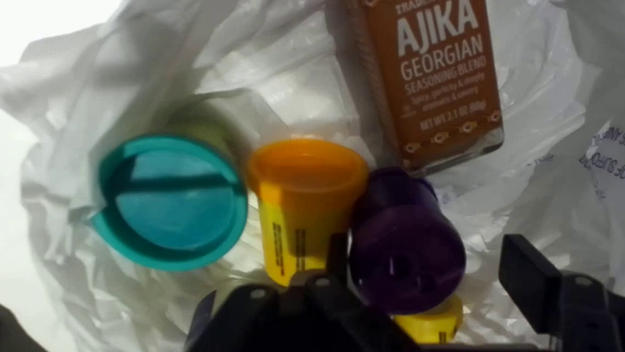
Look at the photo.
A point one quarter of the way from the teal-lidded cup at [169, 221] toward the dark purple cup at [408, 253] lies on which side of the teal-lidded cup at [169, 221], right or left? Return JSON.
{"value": "right"}
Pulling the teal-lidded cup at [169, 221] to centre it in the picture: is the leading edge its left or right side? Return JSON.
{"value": "right"}
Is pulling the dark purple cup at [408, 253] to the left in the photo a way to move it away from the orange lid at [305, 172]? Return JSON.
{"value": "no"}
